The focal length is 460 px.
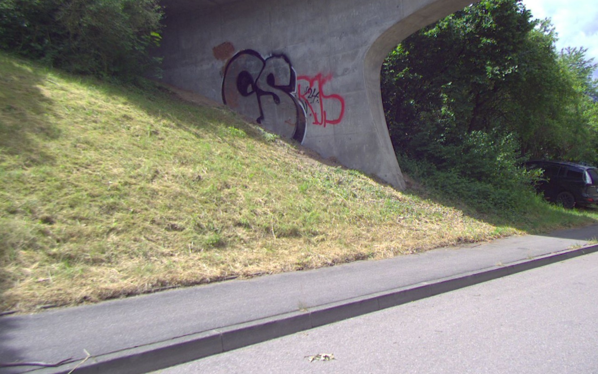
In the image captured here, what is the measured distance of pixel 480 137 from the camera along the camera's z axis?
15.7 meters

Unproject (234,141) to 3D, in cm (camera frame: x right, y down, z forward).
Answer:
(-177, -122, 1267)

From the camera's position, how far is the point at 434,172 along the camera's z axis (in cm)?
1561

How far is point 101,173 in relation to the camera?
739cm

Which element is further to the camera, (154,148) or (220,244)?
(154,148)

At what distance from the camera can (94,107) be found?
32.5 feet

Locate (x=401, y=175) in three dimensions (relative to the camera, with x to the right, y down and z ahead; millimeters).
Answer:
(3102, -318, 13724)

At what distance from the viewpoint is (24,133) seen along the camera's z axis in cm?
766

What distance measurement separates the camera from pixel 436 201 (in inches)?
489

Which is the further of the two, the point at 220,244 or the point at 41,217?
the point at 220,244

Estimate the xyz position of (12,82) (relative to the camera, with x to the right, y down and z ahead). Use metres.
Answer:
(-5.94, -2.10, 9.70)

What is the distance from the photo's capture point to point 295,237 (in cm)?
783

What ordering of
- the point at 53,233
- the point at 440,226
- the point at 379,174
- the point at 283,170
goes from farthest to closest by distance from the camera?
the point at 379,174 → the point at 283,170 → the point at 440,226 → the point at 53,233

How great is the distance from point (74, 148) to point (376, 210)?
6.05m

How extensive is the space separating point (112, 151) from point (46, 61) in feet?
19.4

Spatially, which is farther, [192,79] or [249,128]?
[192,79]

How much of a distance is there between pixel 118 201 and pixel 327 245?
3335 mm

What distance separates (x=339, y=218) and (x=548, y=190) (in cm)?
1163

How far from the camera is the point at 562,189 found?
16648mm

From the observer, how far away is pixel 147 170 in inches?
319

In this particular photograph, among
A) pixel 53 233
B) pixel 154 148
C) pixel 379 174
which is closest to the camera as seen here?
pixel 53 233

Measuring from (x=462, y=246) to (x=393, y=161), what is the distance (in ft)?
17.6

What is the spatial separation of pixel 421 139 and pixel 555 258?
9346 mm
